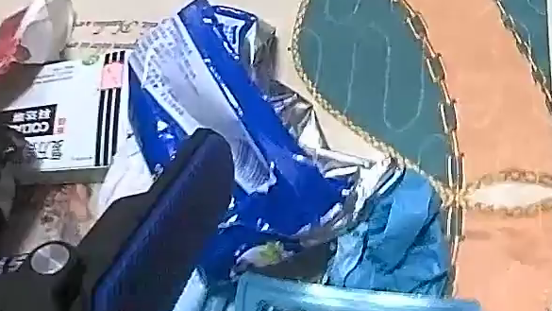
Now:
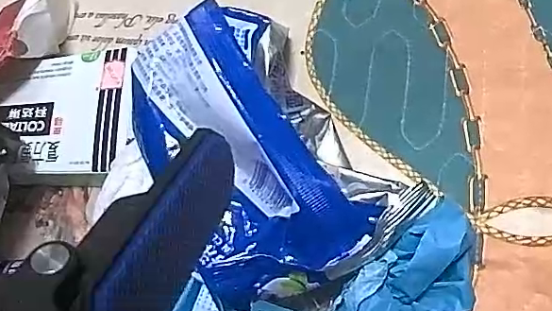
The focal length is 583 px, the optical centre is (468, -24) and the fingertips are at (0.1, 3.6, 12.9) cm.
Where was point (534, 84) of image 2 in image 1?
[505, 68]
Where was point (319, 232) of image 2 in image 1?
[293, 202]
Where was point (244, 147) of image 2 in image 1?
[229, 128]
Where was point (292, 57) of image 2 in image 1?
[278, 52]
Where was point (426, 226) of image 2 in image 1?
[394, 196]
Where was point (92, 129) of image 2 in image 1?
[94, 127]
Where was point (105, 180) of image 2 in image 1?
[106, 174]
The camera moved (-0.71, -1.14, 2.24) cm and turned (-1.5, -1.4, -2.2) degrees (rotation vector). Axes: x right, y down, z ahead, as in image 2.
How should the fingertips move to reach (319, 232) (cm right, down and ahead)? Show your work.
Match in image 1: (293, 202)
Lens distortion: too large to triangulate
Estimated depth: about 18.7 cm
Right of the camera: about -5.3 cm
Down from the camera: about 9.0 cm
Offset = (right, down, depth) - fingertips = (-5.3, 9.0, 18.7) - (0.1, 3.6, 12.9) = (-5.4, 5.4, 5.8) cm
Between the fingers? no
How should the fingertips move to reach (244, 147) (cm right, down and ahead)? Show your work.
Match in image 1: (229, 128)
Lens distortion: significant, but it mostly cancels in the depth
Corrected for the turn = (229, 128) rotated by (1.5, 1.4, 2.2) degrees = (242, 102)
Disparity in y = 102 - 147 = -45 px
Pixels from centre = 102 - (-24) = 126 px
Depth = (focal length * move down - pixels from centre * move ahead) / disparity = (583 * (-1.14) - 126 * 2.24) / (-45) = (-664.62 - 282.24) / (-45) = -946.86 / (-45) = 21.0 cm
Right of the camera: about -8.8 cm
Down from the camera: about 6.7 cm
Offset = (right, down, depth) - fingertips = (-8.8, 6.7, 21.0) - (0.1, 3.6, 12.9) = (-8.9, 3.1, 8.1) cm
Between the fingers? no
